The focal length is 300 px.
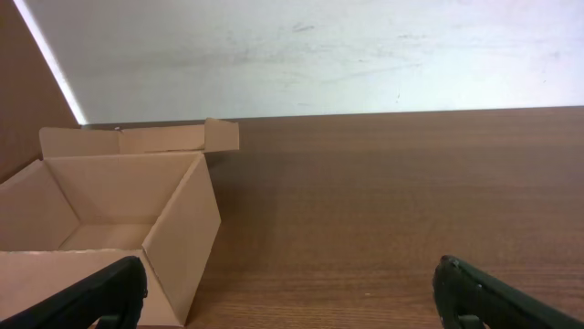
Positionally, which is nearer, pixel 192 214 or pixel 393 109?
pixel 192 214

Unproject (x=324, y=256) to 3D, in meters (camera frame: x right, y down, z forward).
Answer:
(0.033, 0.096, 0.313)

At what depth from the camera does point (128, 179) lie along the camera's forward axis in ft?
1.109

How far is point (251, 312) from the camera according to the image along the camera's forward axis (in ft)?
0.869

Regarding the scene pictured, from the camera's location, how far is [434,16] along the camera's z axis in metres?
0.511

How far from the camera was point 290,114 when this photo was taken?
630 mm

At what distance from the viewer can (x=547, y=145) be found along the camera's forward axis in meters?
0.462

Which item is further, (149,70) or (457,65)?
(149,70)

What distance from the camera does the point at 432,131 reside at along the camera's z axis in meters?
0.530

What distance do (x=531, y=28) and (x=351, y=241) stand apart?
1.668 ft

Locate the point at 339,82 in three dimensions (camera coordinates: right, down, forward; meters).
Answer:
(0.092, -0.163, 0.585)

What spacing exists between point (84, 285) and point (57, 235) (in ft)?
1.169

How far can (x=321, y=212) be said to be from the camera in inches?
14.56

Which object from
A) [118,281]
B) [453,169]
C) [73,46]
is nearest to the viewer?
[118,281]

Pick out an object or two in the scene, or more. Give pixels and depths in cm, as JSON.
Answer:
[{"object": "container", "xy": [109, 219], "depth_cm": 37.4}]

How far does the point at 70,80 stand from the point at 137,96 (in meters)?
0.144

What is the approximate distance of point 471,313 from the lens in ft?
0.255

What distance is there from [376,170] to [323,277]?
20.3 centimetres
